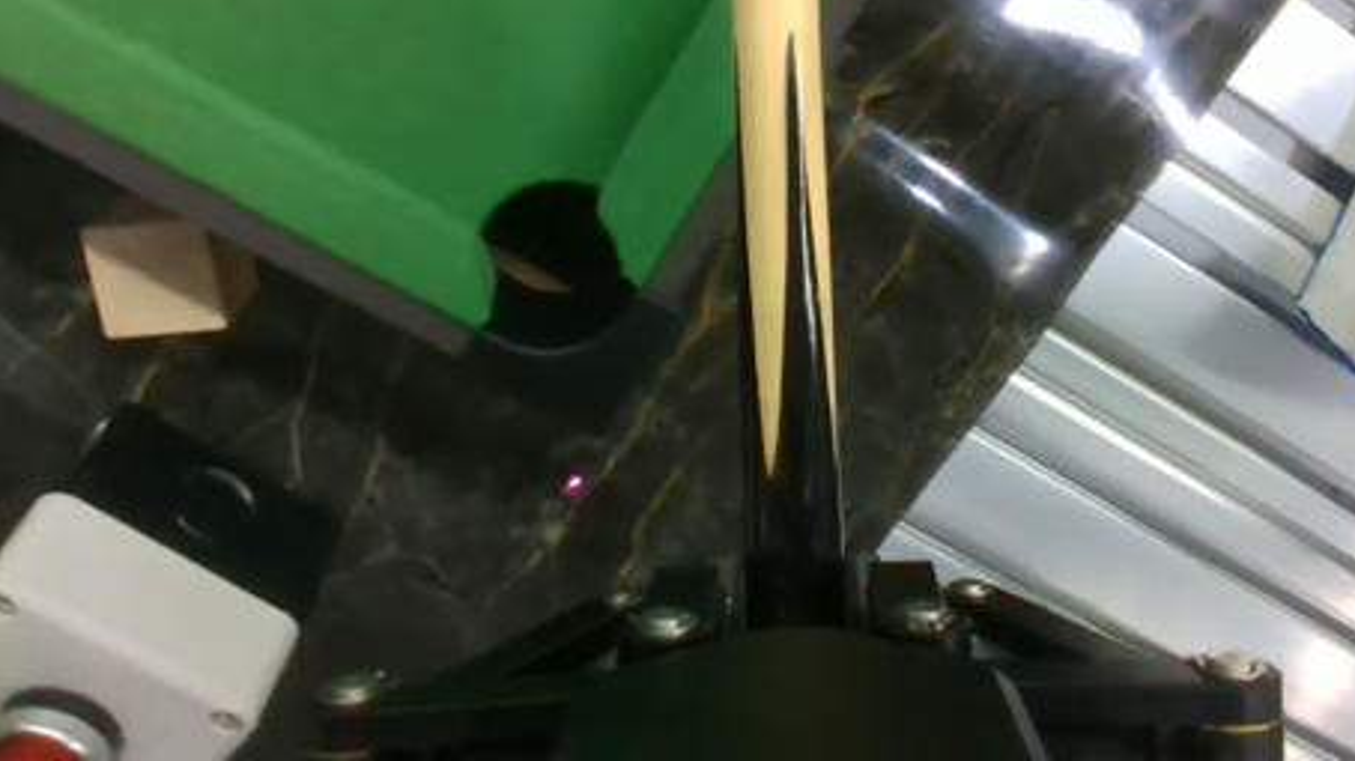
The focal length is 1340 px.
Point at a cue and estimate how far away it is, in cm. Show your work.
Pixel: (792, 473)
Edges: (737, 124), (821, 120)
Apparent size = √((821 − 737)² + (124 − 120)²) = 84 px
Real size ≈ 1.0 cm
Distance = focal length × real size / apparent size = 1340 × 1.0 / 84 = 16.0 cm
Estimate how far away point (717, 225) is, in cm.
30.8
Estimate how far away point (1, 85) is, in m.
0.282
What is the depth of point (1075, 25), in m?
0.371
